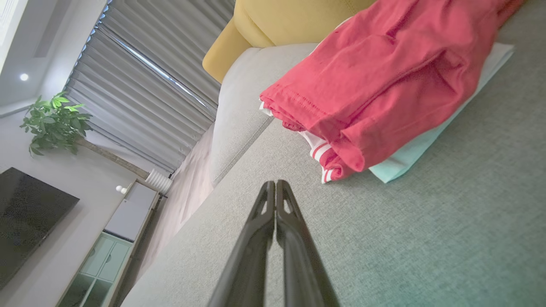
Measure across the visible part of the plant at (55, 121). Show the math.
Physical span ~ 69.6 cm
Endpoints: (54, 95), (57, 148)
Span in the image = sqrt((57 - 54)**2 + (148 - 95)**2) = 53 px
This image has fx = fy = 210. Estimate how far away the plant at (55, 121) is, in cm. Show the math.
Depth = focal length * physical span / span in the image = 210 * 69.6 / 53 = 275.8 cm
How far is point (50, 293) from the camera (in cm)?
164.3
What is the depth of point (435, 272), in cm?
11.0
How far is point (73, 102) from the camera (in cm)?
302.2
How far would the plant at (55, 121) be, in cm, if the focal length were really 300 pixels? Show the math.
Depth = focal length * physical span / span in the image = 300 * 69.6 / 53 = 394.0 cm
